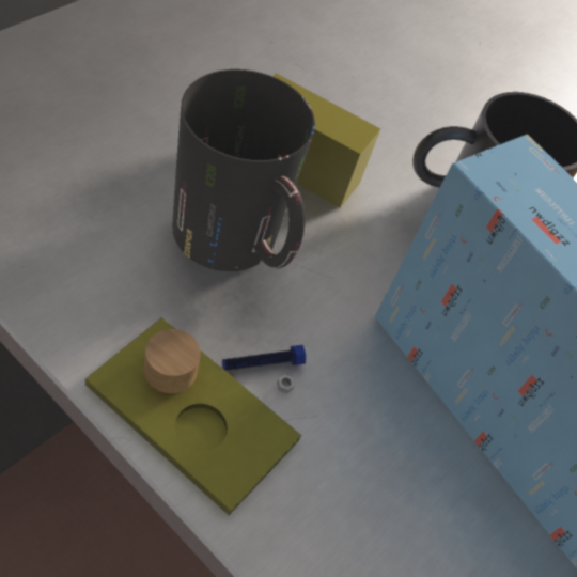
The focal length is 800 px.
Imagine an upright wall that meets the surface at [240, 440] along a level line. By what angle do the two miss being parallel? 90 degrees.
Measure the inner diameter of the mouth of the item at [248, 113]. 3.1 inches.
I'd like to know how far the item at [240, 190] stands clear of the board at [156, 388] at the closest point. 2.2 inches.
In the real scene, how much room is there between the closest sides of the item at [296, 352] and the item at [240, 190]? 2.0 inches.
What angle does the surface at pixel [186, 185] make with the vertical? 2 degrees.
